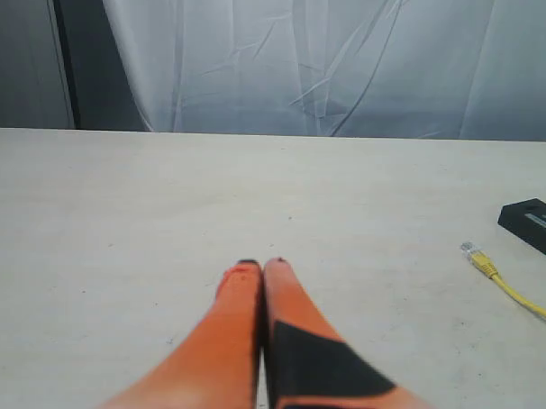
the plug seen at (468, 249) left/right of gripper - Right
forward reach from the fingertips to the box seen at (529, 222) - 32.0 centimeters
end effector approach distance the plug seen at (468, 249) - 30.0 centimeters
lateral move to align with the box seen at (529, 222) - Right: 28.2 centimeters
